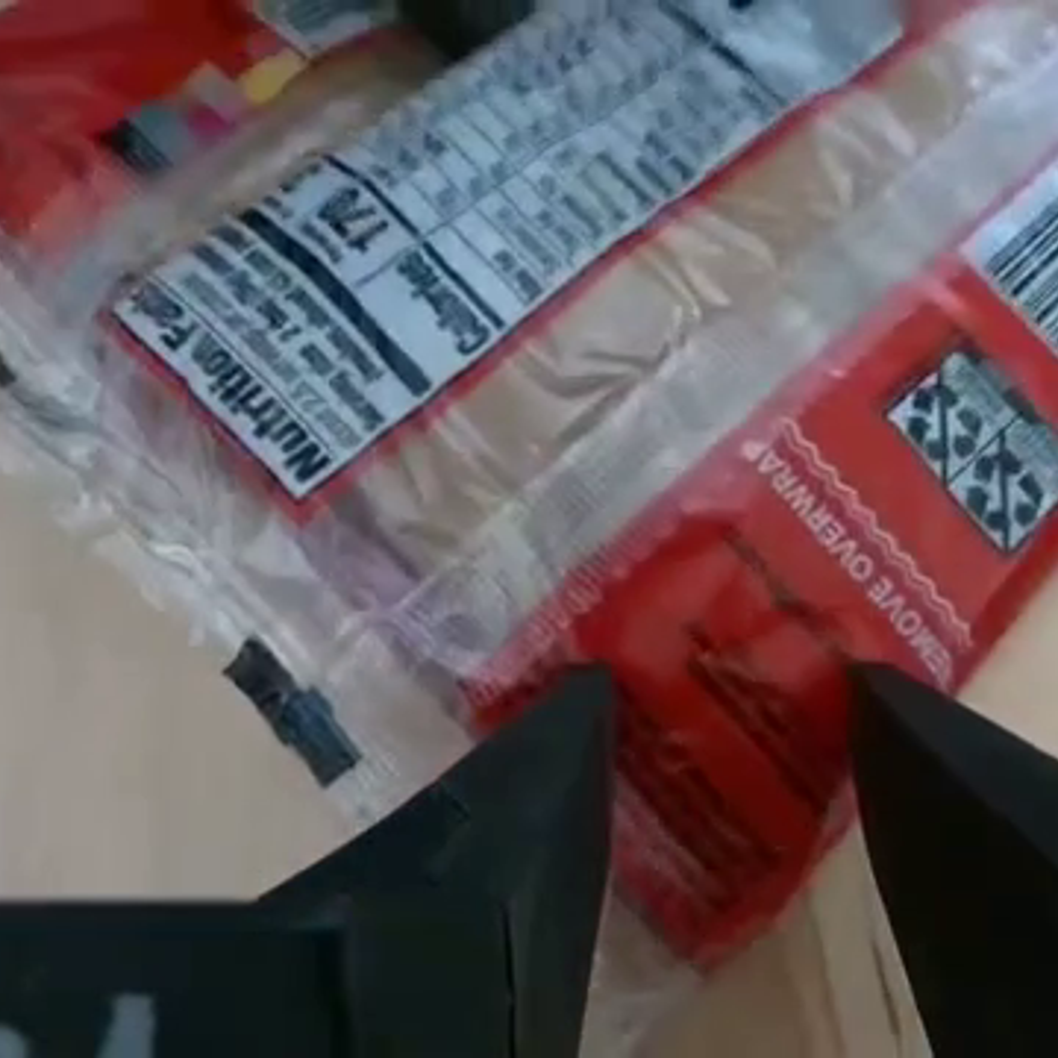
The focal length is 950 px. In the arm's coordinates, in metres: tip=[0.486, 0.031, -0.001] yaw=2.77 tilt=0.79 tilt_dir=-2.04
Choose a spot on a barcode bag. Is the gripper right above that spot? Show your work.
Barcode bag: at (953, 386)
Spot straight below the gripper: (735, 705)
Gap right in the image ≈ 0.032 m
Gap up in the image ≈ 0.045 m
Image right, in the arm's axes = (cos(yaw), sin(yaw)) = (cos(2.77), sin(2.77)) = (-0.932, 0.363)
Image up, in the arm's axes = (-sin(yaw), cos(yaw)) = (-0.363, -0.932)
Move = gap right · image right + gap up · image up = 0.032 · (-0.932, 0.363) + 0.045 · (-0.363, -0.932) = (-0.046, -0.030) m
Goal = tip + move = (0.486, 0.031) + (-0.046, -0.030) = (0.440, 0.001) m
Length of the move = √((-0.046)² + (-0.030)²) = 0.055 m
Lined up (within 0.02 m)? 0.055 ≥ 0.02, so no
